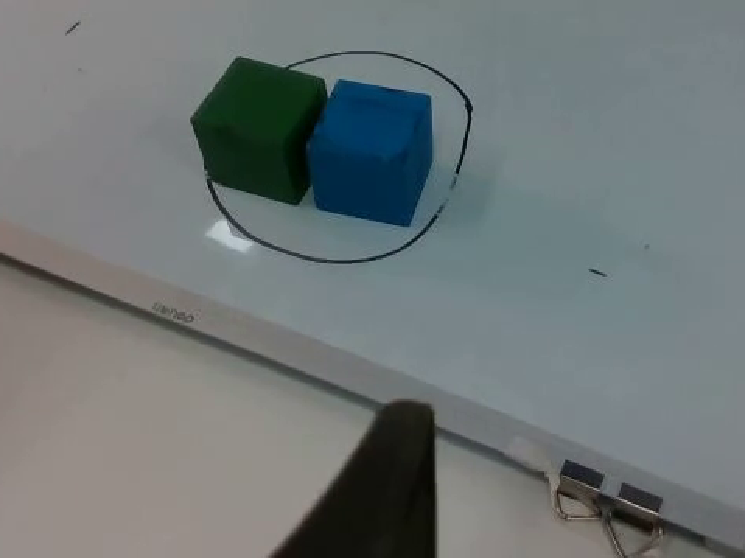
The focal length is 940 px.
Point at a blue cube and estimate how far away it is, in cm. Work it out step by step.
Position in the image: (370, 149)
Endpoints: (358, 216), (383, 88)
Size in the image = sqrt((383 - 358)^2 + (216 - 88)^2) = 130 px
True size ≈ 6.7 cm
Distance = focal length * true size / size in the image = 940 * 6.7 / 130 = 48.4 cm
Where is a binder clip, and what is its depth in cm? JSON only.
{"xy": [607, 507], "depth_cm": 39.9}
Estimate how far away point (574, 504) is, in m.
0.401
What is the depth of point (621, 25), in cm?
60.0
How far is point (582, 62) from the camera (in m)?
0.576
